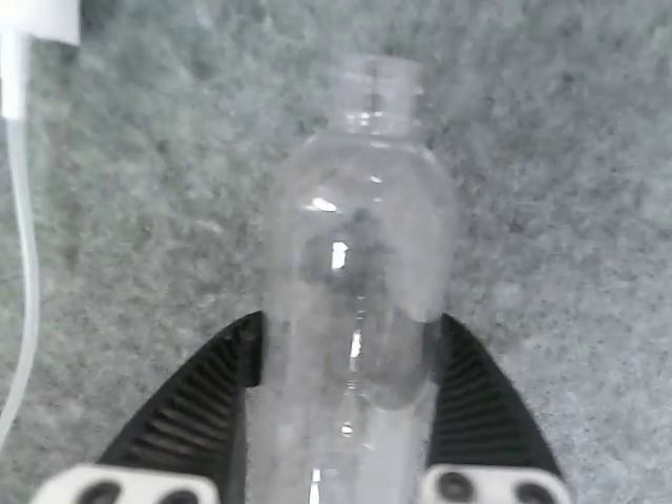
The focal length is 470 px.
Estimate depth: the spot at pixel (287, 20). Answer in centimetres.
10.9 centimetres
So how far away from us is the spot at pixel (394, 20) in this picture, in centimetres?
11.1 centimetres
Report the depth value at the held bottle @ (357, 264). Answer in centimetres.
12.0 centimetres
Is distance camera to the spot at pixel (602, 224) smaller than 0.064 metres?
no
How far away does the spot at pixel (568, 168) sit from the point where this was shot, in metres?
0.126 metres
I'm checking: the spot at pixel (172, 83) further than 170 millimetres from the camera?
no
